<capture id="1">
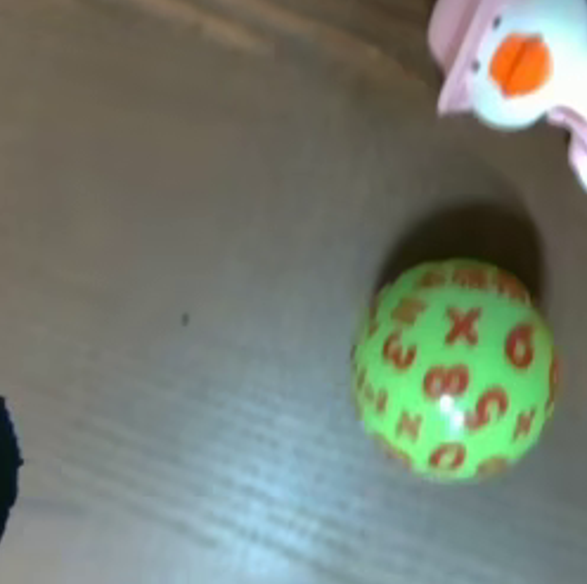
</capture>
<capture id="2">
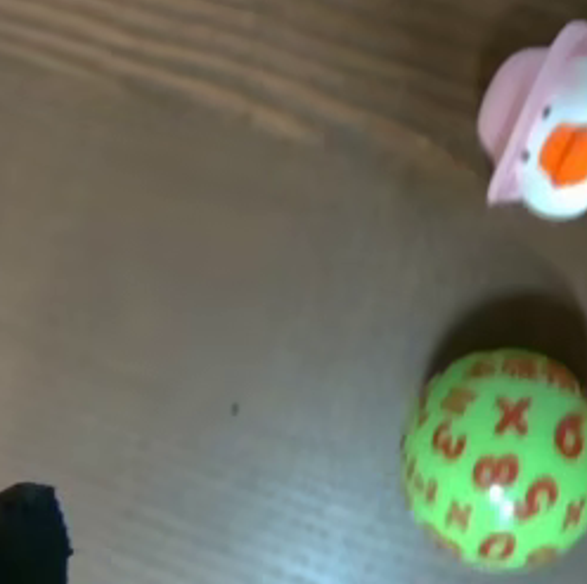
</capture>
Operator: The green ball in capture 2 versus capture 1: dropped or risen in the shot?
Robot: dropped
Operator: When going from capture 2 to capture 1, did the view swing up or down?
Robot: down
